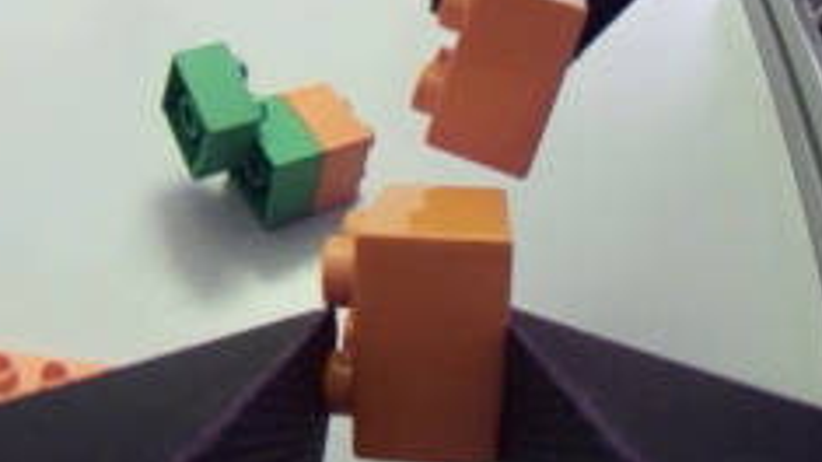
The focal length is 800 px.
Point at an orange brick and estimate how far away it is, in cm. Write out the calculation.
Location: (487, 89)
Edges: (453, 48), (558, 86)
Span in pixels = sqrt((558 - 453)**2 + (86 - 48)**2) = 112 px
Real span ~ 1.9 cm
Distance from the camera = focal length * real span / span in pixels = 800 * 1.9 / 112 = 13.6 cm
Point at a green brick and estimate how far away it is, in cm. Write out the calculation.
Location: (208, 92)
Edges: (185, 50), (233, 162)
Span in pixels = sqrt((233 - 185)**2 + (162 - 50)**2) = 122 px
Real span ~ 4.1 cm
Distance from the camera = focal length * real span / span in pixels = 800 * 4.1 / 122 = 26.9 cm
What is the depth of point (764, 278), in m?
0.296
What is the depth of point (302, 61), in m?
0.342
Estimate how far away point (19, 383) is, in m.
0.187
